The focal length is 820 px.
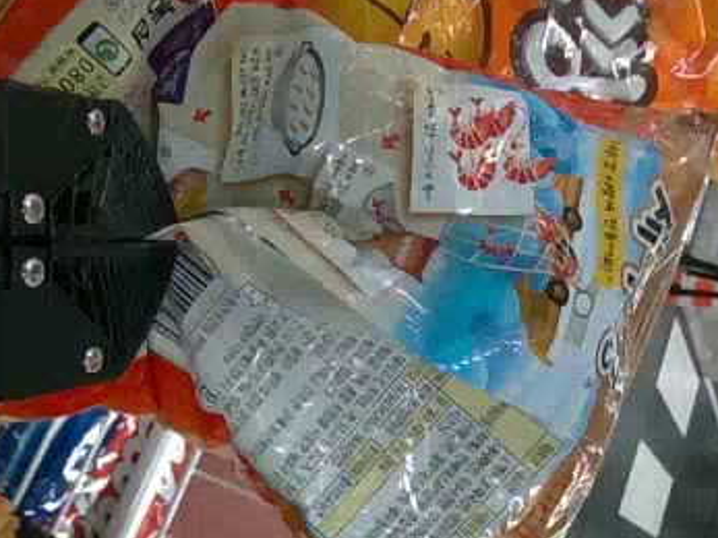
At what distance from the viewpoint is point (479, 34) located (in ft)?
0.965

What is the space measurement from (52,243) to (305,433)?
5.6cm

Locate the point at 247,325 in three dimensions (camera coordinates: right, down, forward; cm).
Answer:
(-2.0, 1.1, 15.6)

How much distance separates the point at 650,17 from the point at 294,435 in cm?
21.9

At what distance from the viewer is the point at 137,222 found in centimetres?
15.5

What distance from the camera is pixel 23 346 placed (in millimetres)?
135

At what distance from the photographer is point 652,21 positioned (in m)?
0.291

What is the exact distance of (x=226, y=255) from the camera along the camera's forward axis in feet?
0.512

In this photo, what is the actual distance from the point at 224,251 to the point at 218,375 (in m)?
0.023

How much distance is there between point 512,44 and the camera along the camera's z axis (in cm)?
29.4

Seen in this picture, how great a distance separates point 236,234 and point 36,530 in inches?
6.40

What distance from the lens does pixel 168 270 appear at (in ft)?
0.520

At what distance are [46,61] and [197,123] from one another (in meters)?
0.037

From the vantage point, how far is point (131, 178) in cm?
15.4

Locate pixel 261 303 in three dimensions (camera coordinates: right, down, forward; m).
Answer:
(-0.018, 0.006, 0.156)

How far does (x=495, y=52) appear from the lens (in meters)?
0.294

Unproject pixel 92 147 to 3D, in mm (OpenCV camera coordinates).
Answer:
(-46, -21, 147)

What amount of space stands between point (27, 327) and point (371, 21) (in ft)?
0.650
